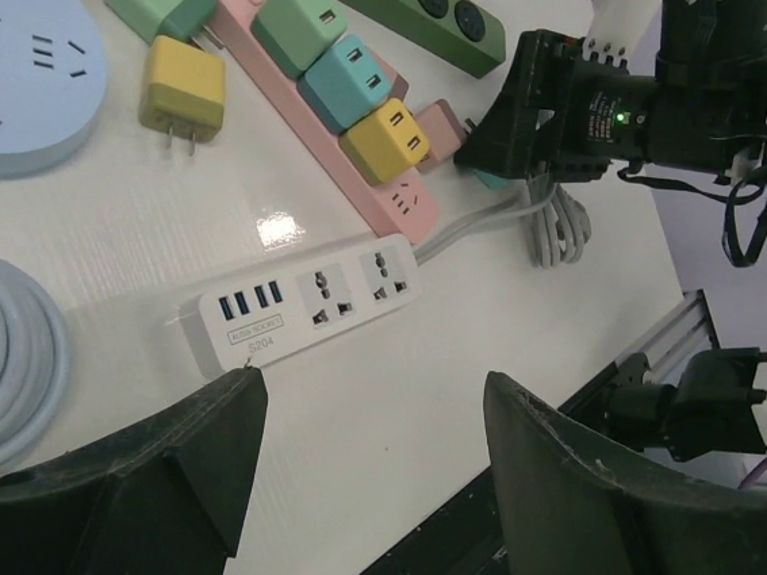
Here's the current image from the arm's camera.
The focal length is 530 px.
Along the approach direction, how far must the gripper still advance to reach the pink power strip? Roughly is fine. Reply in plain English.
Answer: Approximately 22 cm.
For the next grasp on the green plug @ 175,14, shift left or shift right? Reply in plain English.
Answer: Left for the green plug @ 175,14.
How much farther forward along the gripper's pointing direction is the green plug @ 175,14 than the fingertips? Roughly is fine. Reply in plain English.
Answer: Something like 23 cm.
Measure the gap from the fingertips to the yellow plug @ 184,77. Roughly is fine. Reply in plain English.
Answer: About 23 cm.
